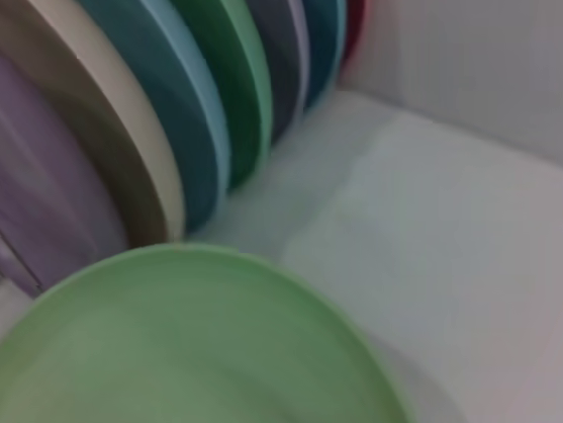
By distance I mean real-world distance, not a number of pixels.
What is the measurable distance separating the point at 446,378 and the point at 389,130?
0.176 metres

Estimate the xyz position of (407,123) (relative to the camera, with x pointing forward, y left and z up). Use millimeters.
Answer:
(421, -87, 60)

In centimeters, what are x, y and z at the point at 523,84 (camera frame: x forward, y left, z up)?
(35.6, -13.9, 7.3)

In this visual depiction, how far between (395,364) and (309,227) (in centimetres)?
10.0

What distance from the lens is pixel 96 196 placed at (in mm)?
254

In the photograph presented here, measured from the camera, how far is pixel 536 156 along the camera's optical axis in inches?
15.19

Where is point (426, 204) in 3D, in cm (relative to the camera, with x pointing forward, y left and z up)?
(38.2, -9.0, 0.4)

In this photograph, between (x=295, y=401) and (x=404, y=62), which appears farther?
(x=404, y=62)

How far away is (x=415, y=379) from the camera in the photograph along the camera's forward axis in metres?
0.319

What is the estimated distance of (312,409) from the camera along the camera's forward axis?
0.792ft

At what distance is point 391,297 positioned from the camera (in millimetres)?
347

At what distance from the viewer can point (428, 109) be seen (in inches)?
16.19

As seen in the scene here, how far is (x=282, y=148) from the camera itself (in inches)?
16.83

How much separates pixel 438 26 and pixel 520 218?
123 mm

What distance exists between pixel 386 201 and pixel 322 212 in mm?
41

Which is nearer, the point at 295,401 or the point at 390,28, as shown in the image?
the point at 295,401

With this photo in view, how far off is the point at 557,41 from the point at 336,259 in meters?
0.168

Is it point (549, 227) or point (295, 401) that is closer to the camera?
point (295, 401)

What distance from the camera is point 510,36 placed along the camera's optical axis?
339mm

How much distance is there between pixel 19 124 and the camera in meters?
0.227

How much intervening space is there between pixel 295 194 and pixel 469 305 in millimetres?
128
